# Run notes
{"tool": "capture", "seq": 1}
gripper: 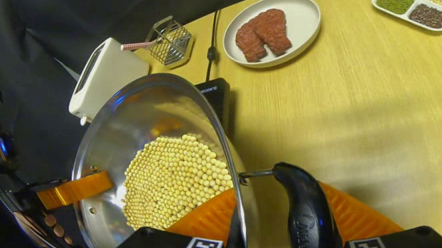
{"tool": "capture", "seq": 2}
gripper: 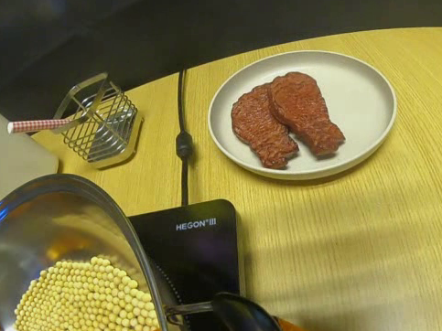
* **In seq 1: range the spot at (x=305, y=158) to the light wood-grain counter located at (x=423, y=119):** 17.3 centimetres
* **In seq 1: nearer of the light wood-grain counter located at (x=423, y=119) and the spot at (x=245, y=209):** The spot at (x=245, y=209)
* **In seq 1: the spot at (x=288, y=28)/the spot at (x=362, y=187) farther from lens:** The spot at (x=288, y=28)
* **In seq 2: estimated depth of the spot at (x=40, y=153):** 40.4 centimetres
